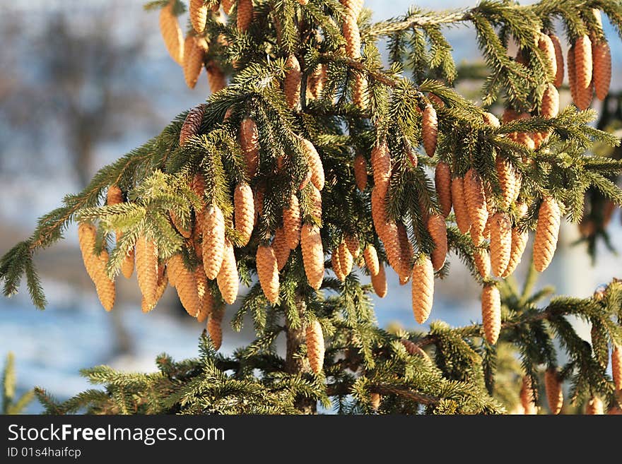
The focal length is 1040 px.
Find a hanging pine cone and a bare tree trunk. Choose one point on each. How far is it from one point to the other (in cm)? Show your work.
Hanging pine cone: at (476, 205), depth ≈ 155.8 cm
Bare tree trunk: at (296, 357), depth ≈ 199.3 cm
Difference in the image plane ≈ 39.5 cm
Depth difference = 199.3 − 155.8 = 43.5 cm
Straight-line distance = √(difference in the image plane² + depth difference²) = √(39.5² + 43.5²) = 58.8 cm
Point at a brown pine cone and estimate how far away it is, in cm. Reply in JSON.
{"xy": [546, 234], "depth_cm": 153.6}
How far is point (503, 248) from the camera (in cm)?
154.0
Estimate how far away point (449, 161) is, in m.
1.616
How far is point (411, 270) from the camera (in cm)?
158.8
